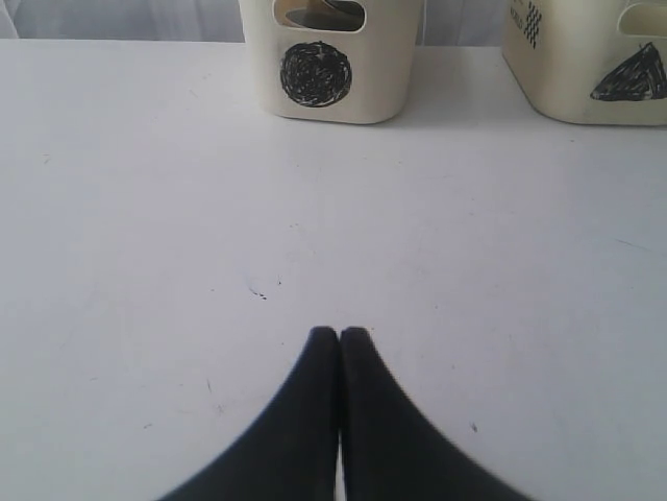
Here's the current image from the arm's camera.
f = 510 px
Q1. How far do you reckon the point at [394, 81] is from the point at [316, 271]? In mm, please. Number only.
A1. 225

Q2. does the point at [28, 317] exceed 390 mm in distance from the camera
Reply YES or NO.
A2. NO

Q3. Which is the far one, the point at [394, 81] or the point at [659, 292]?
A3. point at [394, 81]

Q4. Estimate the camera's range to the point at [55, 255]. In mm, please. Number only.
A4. 353

